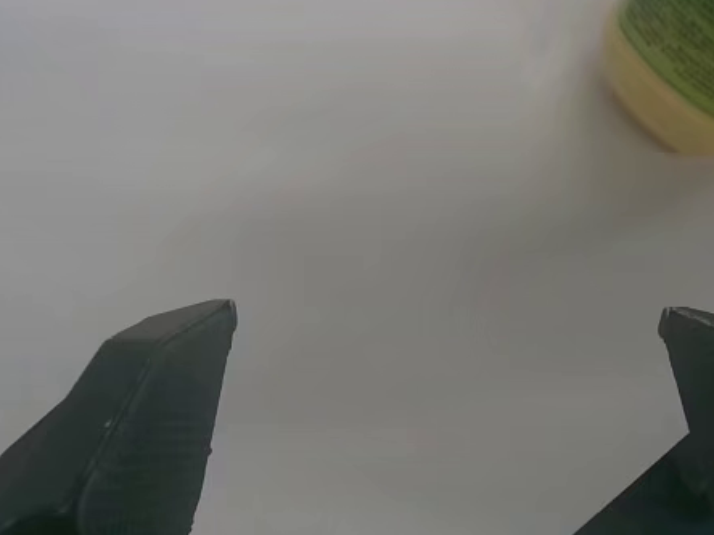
Operator: Let me know the depth of point [147, 445]. (in centimetres)
Robot: It's 6.9 cm away.
Operator: What is the true 3D distance from point [711, 71] to point [168, 484] in centimetres?
Robot: They're about 16.6 cm apart.
Operator: Which of point [701, 315] and point [711, 71] is at the front, depth-wise?
Robot: The nearer one is point [701, 315].
Operator: At what distance from the camera does point [695, 42] appear in centimetres?
Robot: That's 16.1 cm.
Operator: Let me check the distance from point [703, 469] to point [695, 42]. (in centimetres)
Robot: roughly 12.4 cm
Operator: Is it more than 4.4 cm from the camera to point [703, 469]? Yes or no?
Robot: Yes.
Operator: What depth would a depth sensor at the camera report for point [200, 347] in centimetres?
Robot: That's 8.8 cm.
Operator: Please compute the straight-line distance between point [701, 315] and point [147, 445]. (in centimetres)
Robot: They're about 7.7 cm apart.
